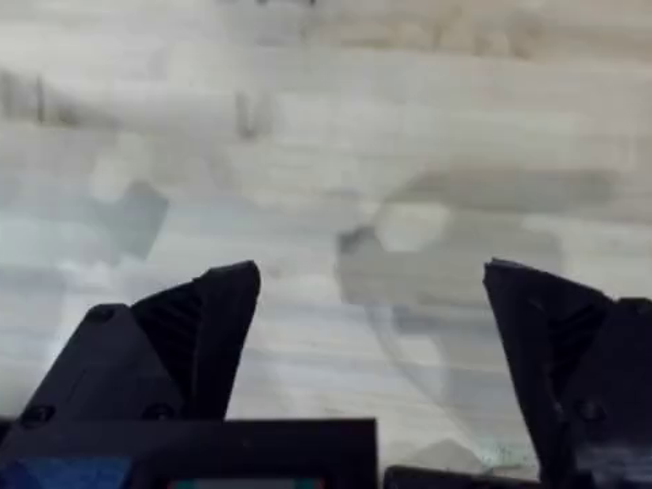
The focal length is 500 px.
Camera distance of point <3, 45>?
48.8cm.
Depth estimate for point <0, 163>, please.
49.5cm.
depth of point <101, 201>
48.3cm.
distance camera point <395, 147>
44.0cm.
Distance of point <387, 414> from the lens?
45.4cm.
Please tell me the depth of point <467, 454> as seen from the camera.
44.5cm.
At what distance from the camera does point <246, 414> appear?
47.6cm.
